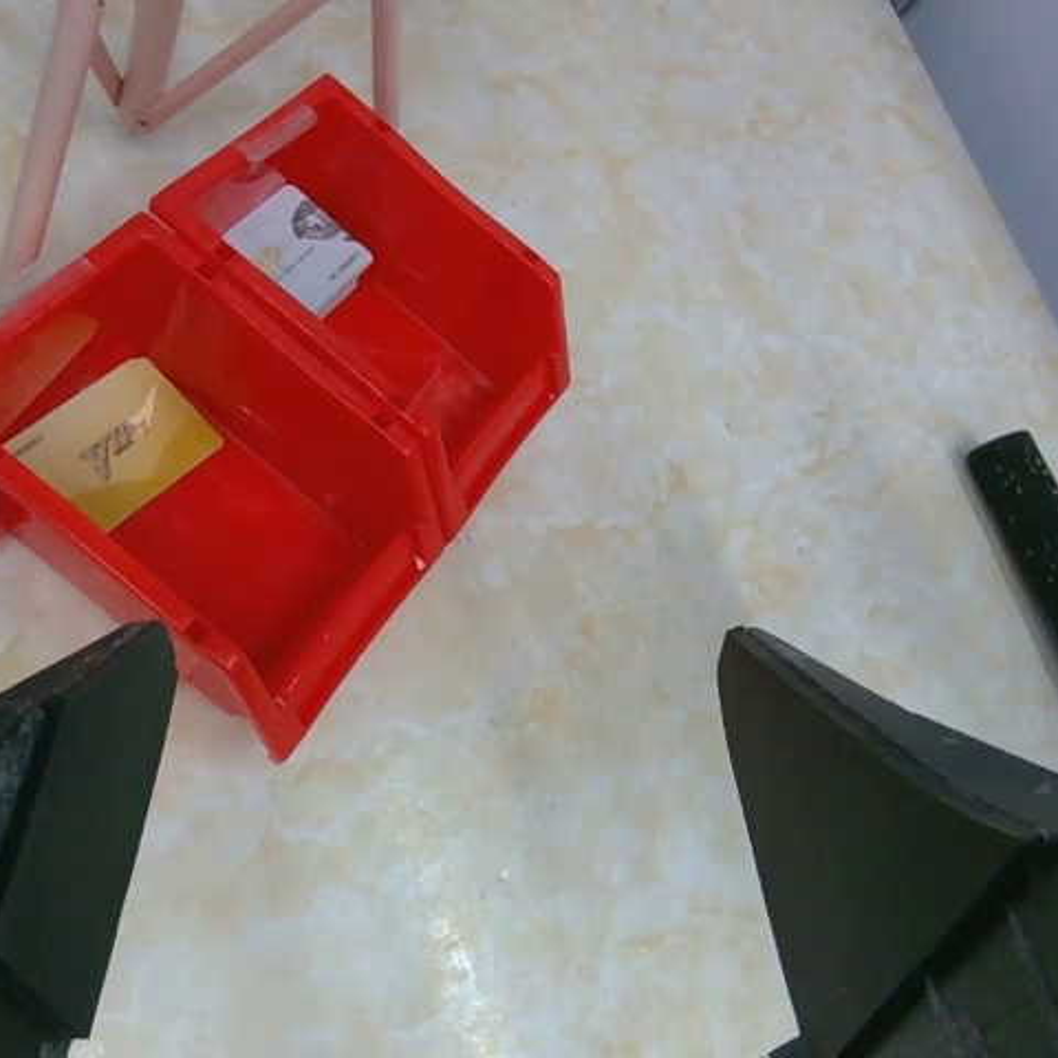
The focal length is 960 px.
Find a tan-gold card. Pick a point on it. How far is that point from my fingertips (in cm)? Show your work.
Where the fingertips would meet: pixel (439, 653), depth: about 14.9 cm
Tan-gold card: pixel (122, 439), depth: about 40.6 cm
Forward = object depth - fingertip depth = 40.6 - 14.9 = 25.7 cm
Right of the fingertips: about -13.5 cm
Down from the fingertips: about -5.8 cm
Total distance = sqrt(forward^2 + right^2 + down^2) = sqrt(25.7^2 + (-13.5)^2 + (-5.8)^2) = 29.6 cm
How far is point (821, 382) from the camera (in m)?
0.605
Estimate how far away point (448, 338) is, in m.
0.493
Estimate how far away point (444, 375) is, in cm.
48.8
